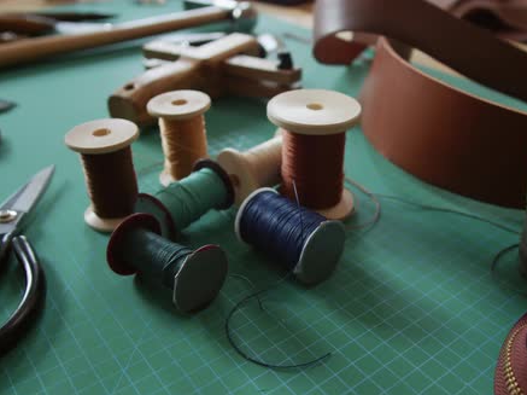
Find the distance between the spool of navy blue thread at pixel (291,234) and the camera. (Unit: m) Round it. 0.41 meters
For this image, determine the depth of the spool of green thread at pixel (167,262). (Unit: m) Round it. 0.39 meters
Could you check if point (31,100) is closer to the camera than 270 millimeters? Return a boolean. false
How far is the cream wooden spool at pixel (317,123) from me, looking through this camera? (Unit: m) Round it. 0.43 meters
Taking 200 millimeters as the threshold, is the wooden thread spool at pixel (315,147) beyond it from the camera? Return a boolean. true
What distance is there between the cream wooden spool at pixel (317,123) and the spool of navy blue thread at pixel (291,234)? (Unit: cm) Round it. 6 centimeters
